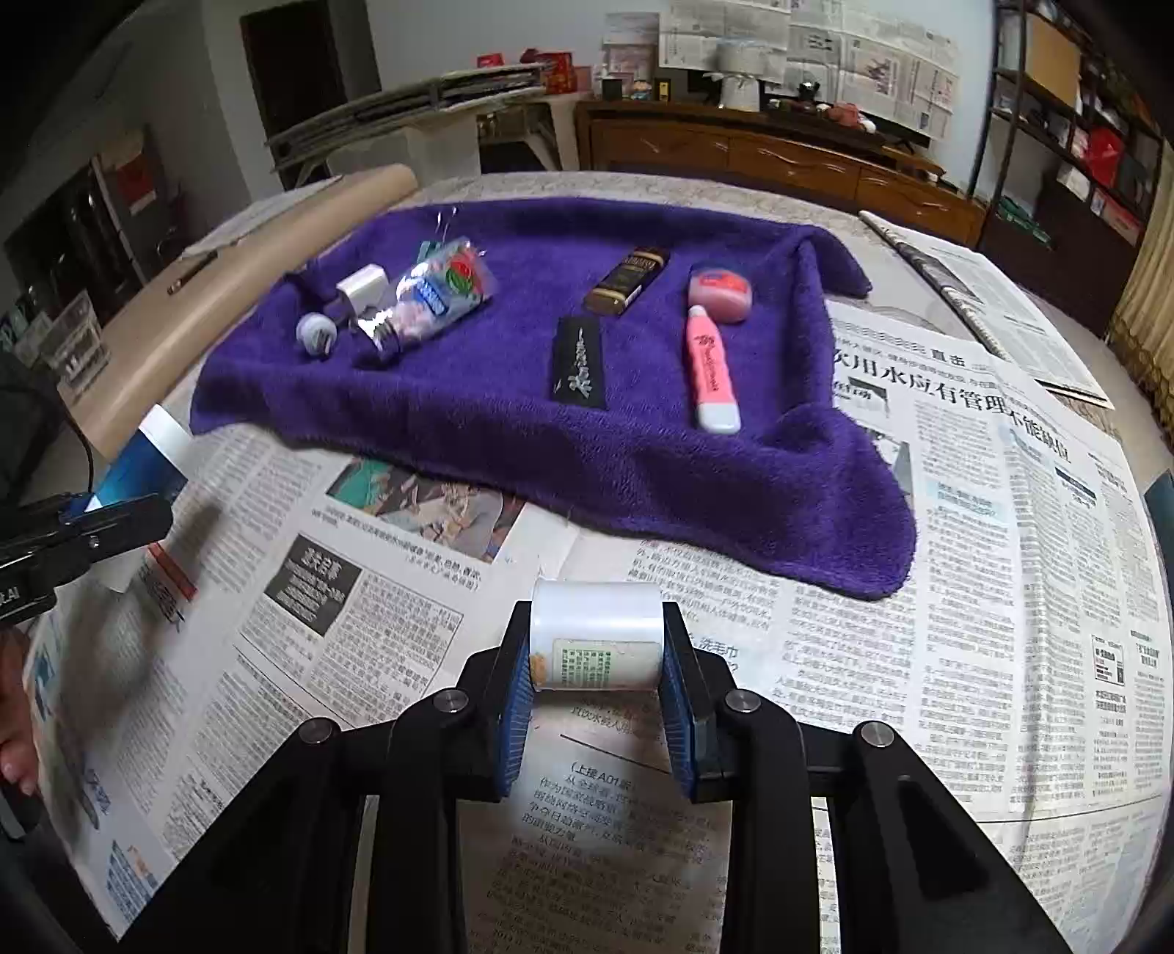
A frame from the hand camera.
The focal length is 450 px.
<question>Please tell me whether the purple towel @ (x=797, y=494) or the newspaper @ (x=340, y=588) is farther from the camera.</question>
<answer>newspaper</answer>
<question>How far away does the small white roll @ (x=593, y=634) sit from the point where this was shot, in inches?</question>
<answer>4</answer>
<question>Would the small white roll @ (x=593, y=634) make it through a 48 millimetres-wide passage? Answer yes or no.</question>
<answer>Yes.</answer>
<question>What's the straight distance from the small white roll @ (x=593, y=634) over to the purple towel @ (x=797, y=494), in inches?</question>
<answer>3</answer>
